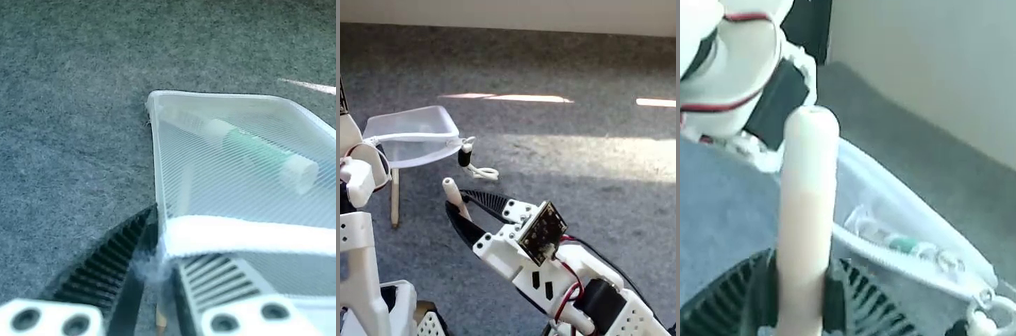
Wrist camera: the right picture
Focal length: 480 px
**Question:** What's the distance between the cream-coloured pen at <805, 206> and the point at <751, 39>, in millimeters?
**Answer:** approximately 97 mm

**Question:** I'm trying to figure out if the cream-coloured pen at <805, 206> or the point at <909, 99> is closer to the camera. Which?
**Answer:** the cream-coloured pen at <805, 206>

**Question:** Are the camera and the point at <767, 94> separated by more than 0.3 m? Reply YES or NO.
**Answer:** NO

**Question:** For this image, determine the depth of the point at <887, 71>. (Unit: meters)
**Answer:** approximately 0.684 m

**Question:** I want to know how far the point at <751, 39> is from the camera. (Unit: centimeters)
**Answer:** approximately 18.1 cm

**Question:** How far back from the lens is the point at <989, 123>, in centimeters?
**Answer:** approximately 56.9 cm

